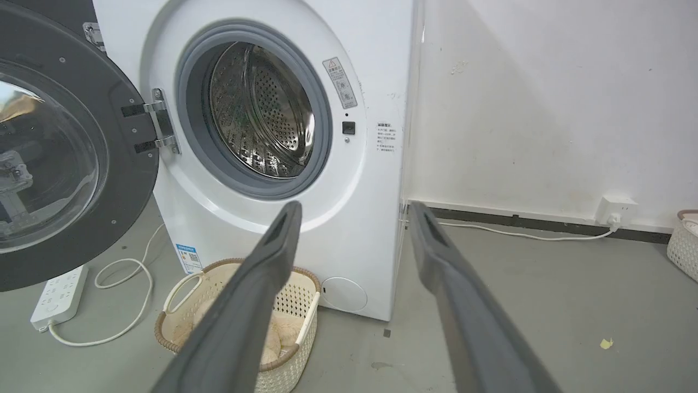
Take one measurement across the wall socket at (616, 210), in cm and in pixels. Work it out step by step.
Physical span: about 12.1 cm
Edges: (597, 209), (635, 212)
Apparent span = sqrt((635 - 597)^2 + (212 - 209)^2) = 38 px
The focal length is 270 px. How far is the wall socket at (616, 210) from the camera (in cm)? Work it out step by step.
Depth = focal length * physical span / apparent span = 270 * 12.1 / 38 = 86.0 cm
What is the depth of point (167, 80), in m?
0.531
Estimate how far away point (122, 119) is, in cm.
50.1
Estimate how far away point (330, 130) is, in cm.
48.1
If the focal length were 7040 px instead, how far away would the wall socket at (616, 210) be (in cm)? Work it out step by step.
Depth = focal length * physical span / apparent span = 7040 * 12.1 / 38 = 2241.7 cm
